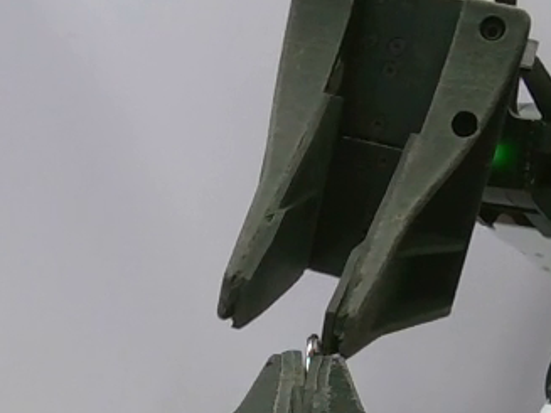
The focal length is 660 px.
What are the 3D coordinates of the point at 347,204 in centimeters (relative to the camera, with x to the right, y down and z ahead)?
(2.5, 0.0, 23.1)

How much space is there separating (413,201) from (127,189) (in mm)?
543

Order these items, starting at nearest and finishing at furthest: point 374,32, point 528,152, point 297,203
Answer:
point 297,203 < point 374,32 < point 528,152

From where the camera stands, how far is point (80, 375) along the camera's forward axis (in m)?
0.707

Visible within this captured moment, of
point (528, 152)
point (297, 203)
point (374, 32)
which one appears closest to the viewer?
point (297, 203)

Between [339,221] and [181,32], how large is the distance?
1.614 feet

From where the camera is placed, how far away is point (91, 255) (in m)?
0.699

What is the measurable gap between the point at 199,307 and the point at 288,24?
1.694 feet

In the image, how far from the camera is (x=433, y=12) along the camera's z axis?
0.214 meters

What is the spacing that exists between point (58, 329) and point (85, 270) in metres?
0.070

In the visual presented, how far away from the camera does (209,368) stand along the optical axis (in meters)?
0.706

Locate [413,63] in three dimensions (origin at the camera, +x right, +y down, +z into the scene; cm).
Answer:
(4.5, -4.6, 21.8)

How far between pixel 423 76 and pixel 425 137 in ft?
0.106

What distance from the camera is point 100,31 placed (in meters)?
0.680

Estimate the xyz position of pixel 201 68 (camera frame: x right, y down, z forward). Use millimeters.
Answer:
(-72, -134, 683)

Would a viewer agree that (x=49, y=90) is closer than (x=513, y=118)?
No

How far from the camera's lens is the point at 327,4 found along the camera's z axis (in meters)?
0.217

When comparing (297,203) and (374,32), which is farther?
(374,32)

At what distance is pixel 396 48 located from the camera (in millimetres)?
219

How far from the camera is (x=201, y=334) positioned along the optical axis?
70.3cm

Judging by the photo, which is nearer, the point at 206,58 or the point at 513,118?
the point at 513,118

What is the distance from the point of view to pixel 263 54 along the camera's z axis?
26.85 inches

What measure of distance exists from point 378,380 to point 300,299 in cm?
12.6
